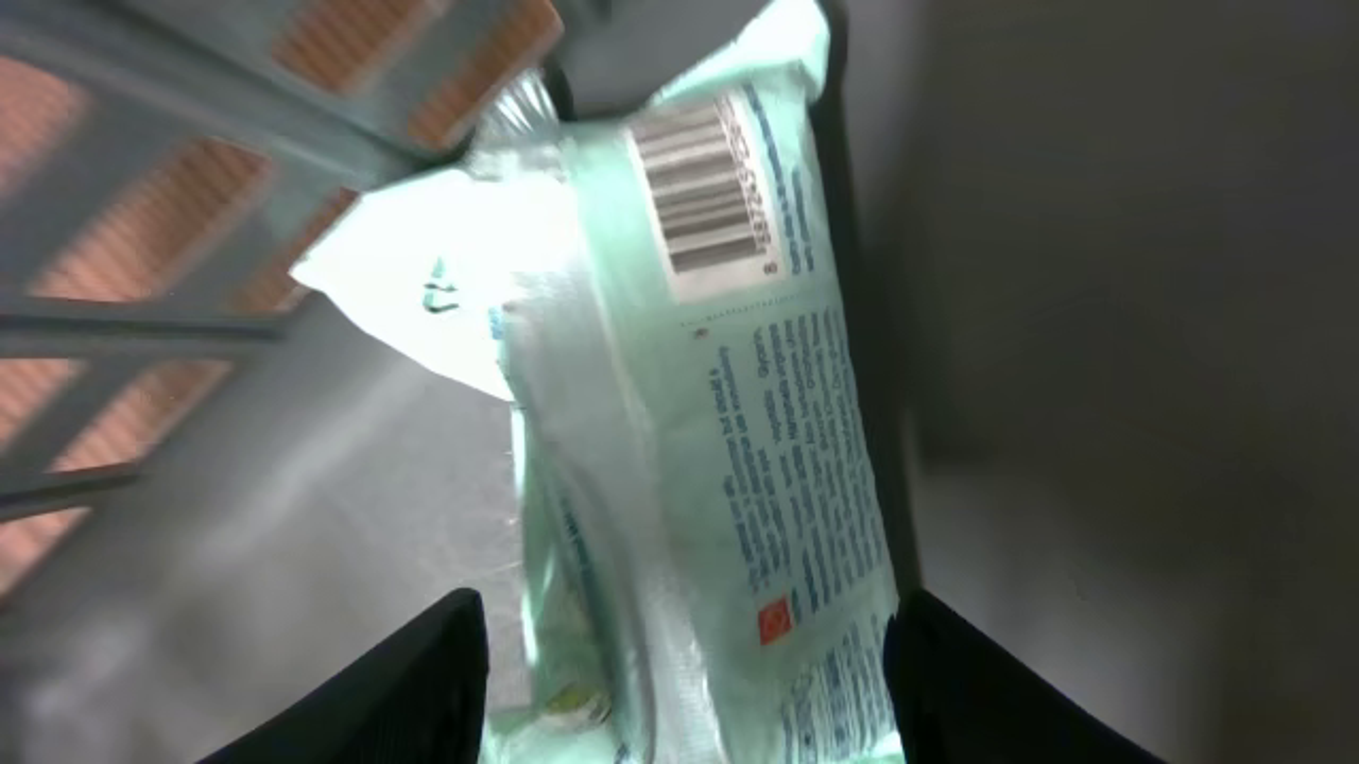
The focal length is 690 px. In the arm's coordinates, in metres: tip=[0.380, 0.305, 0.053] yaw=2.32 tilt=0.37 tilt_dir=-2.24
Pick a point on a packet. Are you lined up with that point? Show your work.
Packet: at (591, 272)
Spot straight below the gripper: (678, 627)
Gap right in the image ≈ -0.010 m
Gap up in the image ≈ 0.048 m
Image right, in the arm's axes = (cos(yaw), sin(yaw)) = (cos(2.32), sin(2.32)) = (-0.681, 0.732)
Image up, in the arm's axes = (-sin(yaw), cos(yaw)) = (-0.732, -0.681)
Move = gap right · image right + gap up · image up = -0.010 · (-0.681, 0.732) + 0.048 · (-0.732, -0.681) = (-0.028, -0.040) m
Goal = tip + move = (0.380, 0.305) + (-0.028, -0.040) = (0.352, 0.265) m
Length of the move = √((-0.028)² + (-0.040)²) = 0.049 m
Lined up (within 0.02 m)? 0.049 ≥ 0.02, so no
